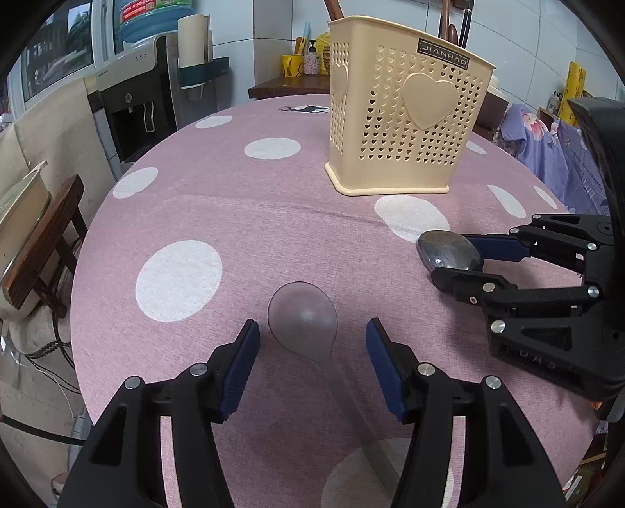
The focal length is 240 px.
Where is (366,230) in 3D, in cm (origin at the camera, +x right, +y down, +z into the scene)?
(4.1, -2.4, 17.9)

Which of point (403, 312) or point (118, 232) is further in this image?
point (118, 232)

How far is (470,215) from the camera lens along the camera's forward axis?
0.664 ft

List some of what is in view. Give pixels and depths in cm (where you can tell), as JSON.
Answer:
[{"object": "metal spoon", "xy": [449, 250], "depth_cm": 14.9}, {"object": "translucent grey plastic spoon", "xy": [302, 317], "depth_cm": 13.0}, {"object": "pink dotted tablecloth", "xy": [234, 203], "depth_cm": 19.5}, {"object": "cream perforated utensil holder", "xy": [406, 117], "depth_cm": 15.2}, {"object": "water dispenser", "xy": [141, 97]}]

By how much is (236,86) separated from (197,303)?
83.5cm

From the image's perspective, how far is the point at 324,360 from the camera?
0.12 m

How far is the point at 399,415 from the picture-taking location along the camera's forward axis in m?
0.06

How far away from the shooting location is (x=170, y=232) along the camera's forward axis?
0.17 metres

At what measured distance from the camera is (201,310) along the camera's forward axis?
132mm

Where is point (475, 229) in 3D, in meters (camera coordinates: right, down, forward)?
(0.154, -0.031, 0.189)

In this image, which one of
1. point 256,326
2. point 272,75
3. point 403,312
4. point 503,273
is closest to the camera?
point 256,326

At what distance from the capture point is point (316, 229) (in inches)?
6.97

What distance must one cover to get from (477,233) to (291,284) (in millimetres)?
177

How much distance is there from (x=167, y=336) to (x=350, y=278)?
0.394ft

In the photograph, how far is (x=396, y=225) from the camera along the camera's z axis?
0.598 ft

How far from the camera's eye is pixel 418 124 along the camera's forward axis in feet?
0.51

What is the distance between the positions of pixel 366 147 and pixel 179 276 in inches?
6.72

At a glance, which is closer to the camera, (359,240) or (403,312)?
(403,312)
